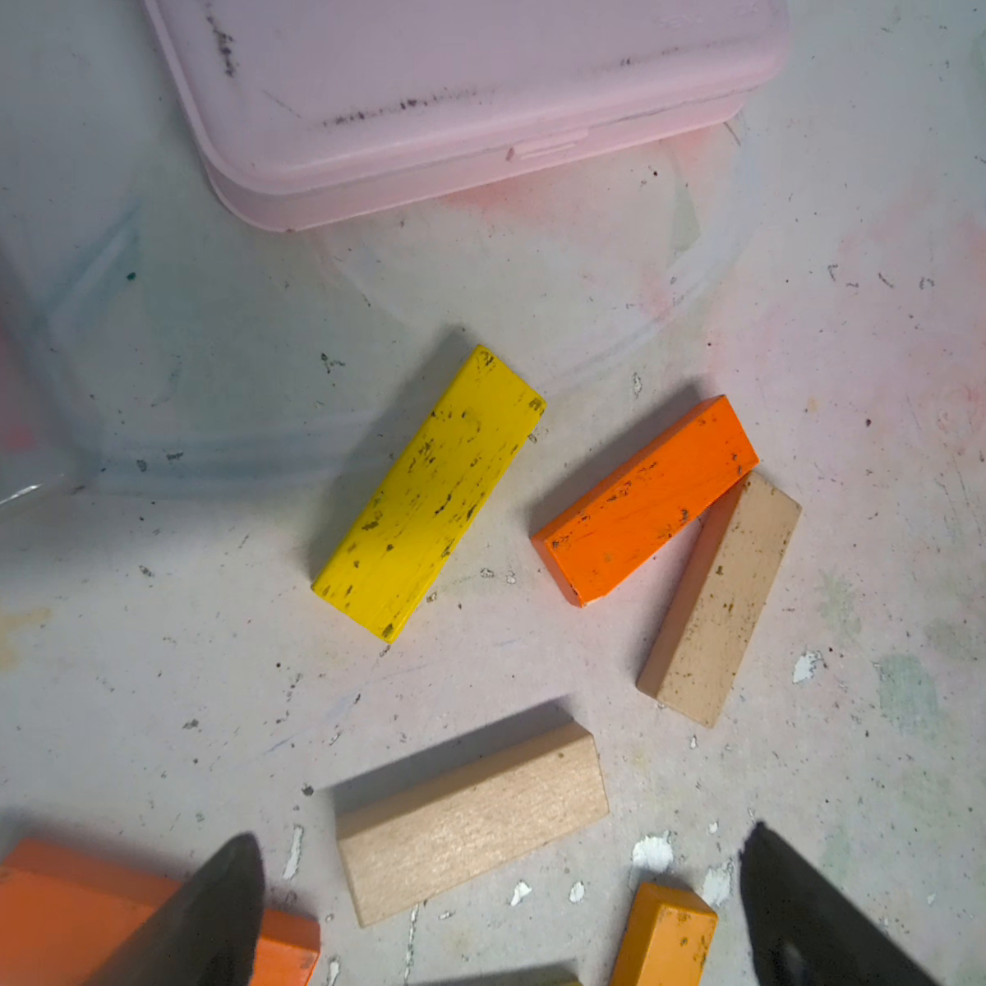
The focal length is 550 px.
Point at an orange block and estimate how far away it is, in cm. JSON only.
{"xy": [630, 515], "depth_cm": 19.4}
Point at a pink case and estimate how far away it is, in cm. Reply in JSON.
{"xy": [357, 108], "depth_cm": 14.8}
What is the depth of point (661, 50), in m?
0.17
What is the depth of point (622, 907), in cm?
21.3
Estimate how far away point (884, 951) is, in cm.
6.6
